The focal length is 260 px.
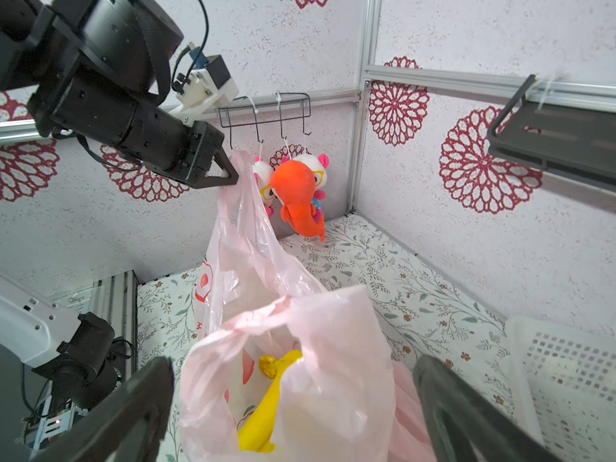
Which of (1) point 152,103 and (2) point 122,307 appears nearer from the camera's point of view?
(1) point 152,103

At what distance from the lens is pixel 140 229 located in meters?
0.66

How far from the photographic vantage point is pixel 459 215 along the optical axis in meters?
0.65

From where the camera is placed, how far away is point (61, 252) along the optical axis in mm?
590

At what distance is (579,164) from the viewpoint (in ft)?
1.15

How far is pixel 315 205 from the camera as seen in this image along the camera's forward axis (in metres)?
0.77

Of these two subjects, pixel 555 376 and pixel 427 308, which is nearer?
pixel 555 376

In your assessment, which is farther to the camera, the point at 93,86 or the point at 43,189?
the point at 43,189

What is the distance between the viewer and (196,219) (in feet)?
2.36

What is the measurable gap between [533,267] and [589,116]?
276 millimetres

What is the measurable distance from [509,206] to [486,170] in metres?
0.08

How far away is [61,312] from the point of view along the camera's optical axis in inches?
13.74

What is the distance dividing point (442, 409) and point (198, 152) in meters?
0.27

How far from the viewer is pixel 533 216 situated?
523mm

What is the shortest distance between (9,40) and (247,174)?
22.6 cm

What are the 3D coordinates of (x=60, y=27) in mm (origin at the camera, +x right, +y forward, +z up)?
(-179, 175, 137)

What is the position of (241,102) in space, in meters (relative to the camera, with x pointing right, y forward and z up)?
(-0.160, 0.608, 0.289)
